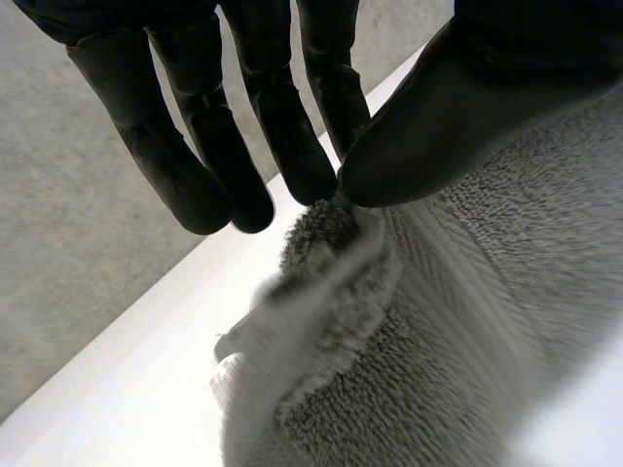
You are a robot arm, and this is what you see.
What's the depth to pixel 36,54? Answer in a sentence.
The z-distance from the camera to pixel 36,54 is 50.6 centimeters.

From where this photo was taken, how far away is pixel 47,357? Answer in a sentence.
In camera coordinates, pixel 47,357 has a depth of 54.8 centimeters.

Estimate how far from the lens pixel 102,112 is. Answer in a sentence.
Pixel 102,112 is at a depth of 55.4 centimeters.

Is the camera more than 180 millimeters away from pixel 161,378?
yes

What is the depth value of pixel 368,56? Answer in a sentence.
The camera sees pixel 368,56 at a depth of 79.7 centimeters.

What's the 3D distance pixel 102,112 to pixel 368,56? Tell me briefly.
Straight-line distance, pixel 102,112 to pixel 368,56: 52.6 centimeters.

